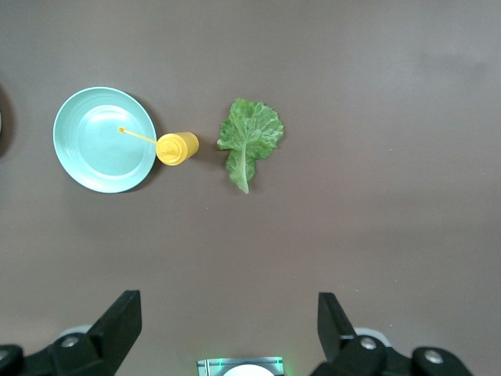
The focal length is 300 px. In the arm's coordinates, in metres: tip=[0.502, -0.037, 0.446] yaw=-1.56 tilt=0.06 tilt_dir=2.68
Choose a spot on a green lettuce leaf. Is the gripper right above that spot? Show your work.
Green lettuce leaf: at (251, 140)
Spot straight below the gripper: (251, 180)
Offset right in the image ≈ 0.002 m
Offset up in the image ≈ 0.079 m
Image right, in the arm's axes = (cos(yaw), sin(yaw)) = (cos(-1.56), sin(-1.56)) = (0.011, -1.000)
Image up, in the arm's axes = (-sin(yaw), cos(yaw)) = (1.000, 0.011)
Move = offset right × image right + offset up × image up = 0.002 × (0.011, -1.000) + 0.079 × (1.000, 0.011) = (0.079, -0.001) m
Target = tip + move = (0.502, -0.037) + (0.079, -0.001) = (0.581, -0.038) m
Distance to move = √(0.079² + (-0.001)²) = 0.079 m
Lined up (within 0.02 m)? 0.079 ≥ 0.02, so no
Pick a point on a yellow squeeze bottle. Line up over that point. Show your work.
Yellow squeeze bottle: at (177, 148)
Spot straight below the gripper: (251, 180)
Offset right in the image ≈ -0.105 m
Offset up in the image ≈ 0.070 m
Image right, in the arm's axes = (cos(yaw), sin(yaw)) = (cos(-1.56), sin(-1.56)) = (0.011, -1.000)
Image up, in the arm's axes = (-sin(yaw), cos(yaw)) = (1.000, 0.011)
Move = offset right × image right + offset up × image up = -0.105 × (0.011, -1.000) + 0.070 × (1.000, 0.011) = (0.069, 0.106) m
Target = tip + move = (0.502, -0.037) + (0.069, 0.106) = (0.571, 0.069) m
Distance to move = √(0.069² + 0.106²) = 0.126 m
Already lined up (within 0.02 m)? 0.126 ≥ 0.02, so no
